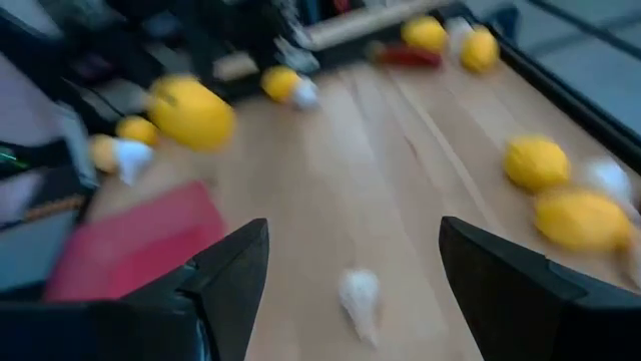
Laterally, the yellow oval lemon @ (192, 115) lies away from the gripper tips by 10.0 cm left.
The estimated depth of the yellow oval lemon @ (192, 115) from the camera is 23.1 cm.
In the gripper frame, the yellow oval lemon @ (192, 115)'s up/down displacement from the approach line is 1.8 cm up.
